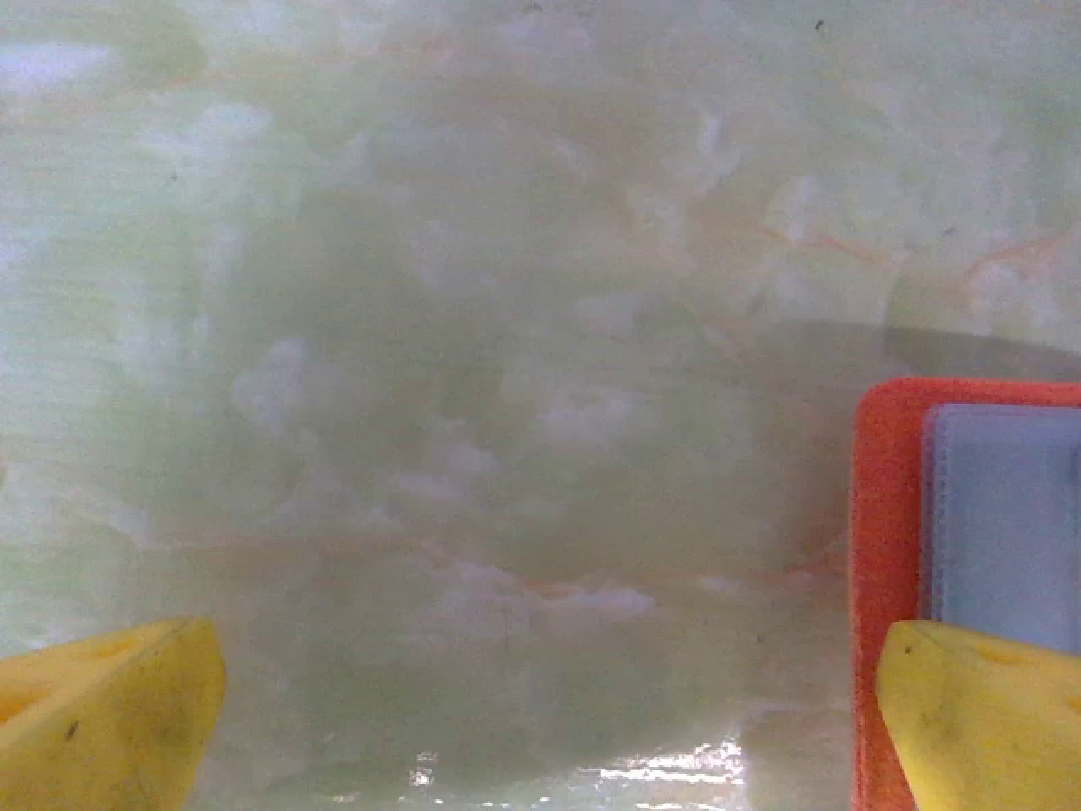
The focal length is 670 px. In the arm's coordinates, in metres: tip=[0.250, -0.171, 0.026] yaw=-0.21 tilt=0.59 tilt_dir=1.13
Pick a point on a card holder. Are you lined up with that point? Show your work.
Card holder: pixel (1000, 556)
Spot straight below the gripper: (535, 591)
Offset right in the picture ≈ 0.075 m
Offset up in the picture ≈ 0.007 m
Picture right, in the arm's axes = (cos(yaw), sin(yaw)) = (cos(-0.21), sin(-0.21)) = (0.978, -0.208)
Picture up, in the arm's axes = (-sin(yaw), cos(yaw)) = (0.208, 0.978)
Move = offset right · picture right + offset up · picture up = 0.075 · (0.978, -0.208) + 0.007 · (0.208, 0.978) = (0.075, -0.009) m
Goal = tip + move = (0.250, -0.171) + (0.075, -0.009) = (0.325, -0.180) m
Distance to move = √(0.075² + (-0.009)²) = 0.076 m
Lined up (within 0.02 m)? 0.076 ≥ 0.02, so no
